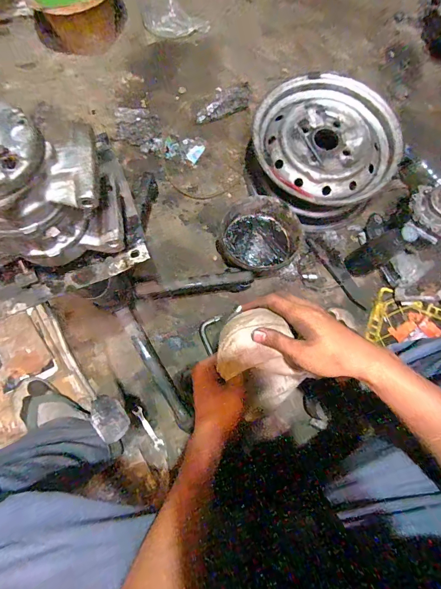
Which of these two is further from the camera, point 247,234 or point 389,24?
point 389,24

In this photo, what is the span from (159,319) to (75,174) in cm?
52.4

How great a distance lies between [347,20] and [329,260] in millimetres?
792

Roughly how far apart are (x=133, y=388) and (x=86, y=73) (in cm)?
86.5

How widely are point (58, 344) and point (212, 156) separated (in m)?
0.63

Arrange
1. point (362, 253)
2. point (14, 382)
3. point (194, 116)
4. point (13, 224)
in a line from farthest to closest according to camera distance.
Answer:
1. point (194, 116)
2. point (362, 253)
3. point (14, 382)
4. point (13, 224)

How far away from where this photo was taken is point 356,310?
799 millimetres

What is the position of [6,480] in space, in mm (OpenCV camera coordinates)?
(-324, 282, 487)

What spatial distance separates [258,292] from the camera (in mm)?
800

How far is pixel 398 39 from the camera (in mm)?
949

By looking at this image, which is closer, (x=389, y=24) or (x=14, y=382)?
(x=14, y=382)

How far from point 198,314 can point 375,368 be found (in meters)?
0.49

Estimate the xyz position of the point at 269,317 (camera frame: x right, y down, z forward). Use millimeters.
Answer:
(59, 28, 388)

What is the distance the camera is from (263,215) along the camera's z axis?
33.04 inches

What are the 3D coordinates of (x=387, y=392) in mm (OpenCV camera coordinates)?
(181, 106, 348)

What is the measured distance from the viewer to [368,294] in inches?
32.16

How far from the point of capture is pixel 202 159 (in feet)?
2.93

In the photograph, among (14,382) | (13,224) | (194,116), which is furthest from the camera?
(194,116)

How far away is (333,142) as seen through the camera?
76.7cm

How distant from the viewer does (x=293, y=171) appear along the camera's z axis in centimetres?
75.3

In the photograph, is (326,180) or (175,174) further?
(175,174)

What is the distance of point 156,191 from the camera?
2.800ft

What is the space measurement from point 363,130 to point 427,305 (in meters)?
0.46
